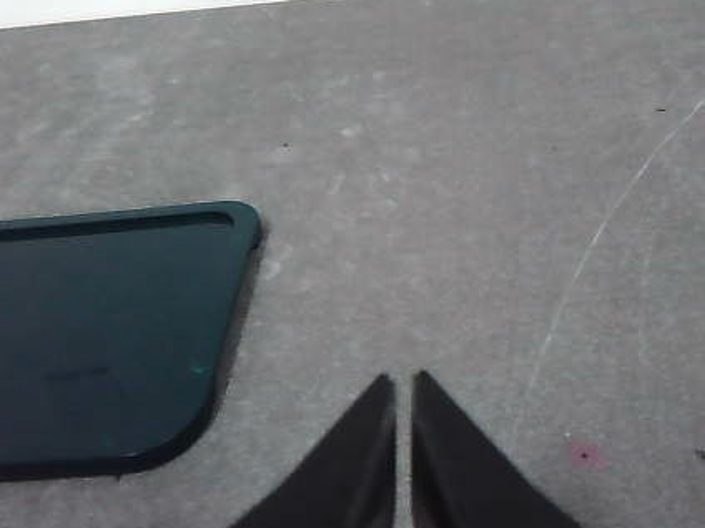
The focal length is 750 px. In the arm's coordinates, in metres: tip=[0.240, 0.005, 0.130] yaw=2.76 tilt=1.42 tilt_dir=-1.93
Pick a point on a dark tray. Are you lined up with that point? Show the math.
Dark tray: at (22, 339)
Where the gripper would land if lowered vertically: below the picture
Gap right in the picture: about -0.178 m
Gap up in the picture: about 0.160 m
Picture right, in the arm's axes = (cos(yaw), sin(yaw)) = (cos(2.76), sin(2.76)) = (-0.928, 0.372)
Picture up, in the arm's axes = (-sin(yaw), cos(yaw)) = (-0.372, -0.928)
Move = gap right * picture right + gap up * picture up = -0.178 * (-0.928, 0.372) + 0.160 * (-0.372, -0.928) = (0.106, -0.215) m
New position = tip + move = (0.240, 0.005) + (0.106, -0.215) = (0.346, -0.210) m
Length of the move = sqrt(0.106^2 + (-0.215)^2) = 0.240 m
Lined up (within 0.02 m)? 0.240 >= 0.02, so no
